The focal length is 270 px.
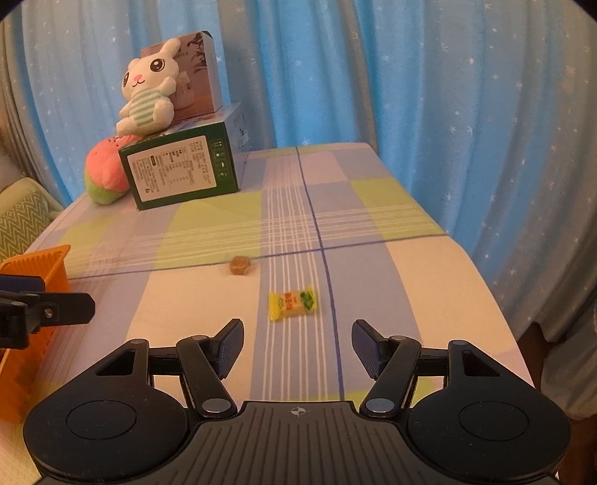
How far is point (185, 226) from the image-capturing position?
0.403 meters

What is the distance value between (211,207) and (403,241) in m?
0.301

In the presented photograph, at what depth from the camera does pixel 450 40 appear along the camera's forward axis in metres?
0.428

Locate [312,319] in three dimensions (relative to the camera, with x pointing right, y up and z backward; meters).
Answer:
(0.014, -0.058, -0.257)

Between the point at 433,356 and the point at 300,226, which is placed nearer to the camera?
the point at 433,356

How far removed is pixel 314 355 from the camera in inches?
8.97

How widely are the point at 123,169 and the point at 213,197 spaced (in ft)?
0.600

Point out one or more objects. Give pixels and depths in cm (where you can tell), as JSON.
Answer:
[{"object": "yellow snack packet", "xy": [293, 305], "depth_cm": 25.9}, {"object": "green box", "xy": [181, 170], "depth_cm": 43.1}, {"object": "small brown wrapped candy", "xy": [240, 265], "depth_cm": 31.3}, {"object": "orange basket", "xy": [45, 261]}]

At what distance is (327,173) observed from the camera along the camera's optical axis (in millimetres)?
495

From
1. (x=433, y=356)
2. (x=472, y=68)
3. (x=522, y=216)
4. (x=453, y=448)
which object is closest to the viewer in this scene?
(x=453, y=448)

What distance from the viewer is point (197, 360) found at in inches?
3.01

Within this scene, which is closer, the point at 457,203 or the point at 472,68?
the point at 472,68

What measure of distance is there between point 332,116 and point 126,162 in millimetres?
524

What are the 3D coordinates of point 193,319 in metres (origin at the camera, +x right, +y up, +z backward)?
(-0.106, -0.063, -0.268)

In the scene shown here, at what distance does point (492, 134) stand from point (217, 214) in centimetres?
70.6

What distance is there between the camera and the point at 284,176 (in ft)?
1.652

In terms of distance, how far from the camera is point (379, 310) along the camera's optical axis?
0.256m

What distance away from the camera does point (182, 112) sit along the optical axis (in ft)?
1.584
